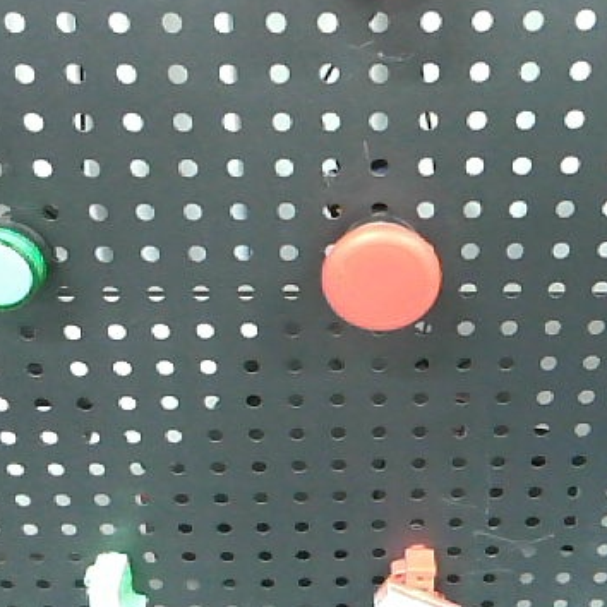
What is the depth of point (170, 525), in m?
0.348
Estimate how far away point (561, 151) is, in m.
0.277
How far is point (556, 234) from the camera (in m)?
0.290
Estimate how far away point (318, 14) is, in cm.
25.7
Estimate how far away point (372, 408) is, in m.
0.322
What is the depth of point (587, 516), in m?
0.351
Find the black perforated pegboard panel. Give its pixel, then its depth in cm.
(201, 294), 29.9 cm
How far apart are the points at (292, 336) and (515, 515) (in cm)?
12.4
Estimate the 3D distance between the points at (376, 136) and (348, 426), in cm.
11.7
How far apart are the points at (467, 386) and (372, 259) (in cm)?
7.7
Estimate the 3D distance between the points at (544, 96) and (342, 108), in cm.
6.5
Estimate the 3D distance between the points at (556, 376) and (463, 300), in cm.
4.9
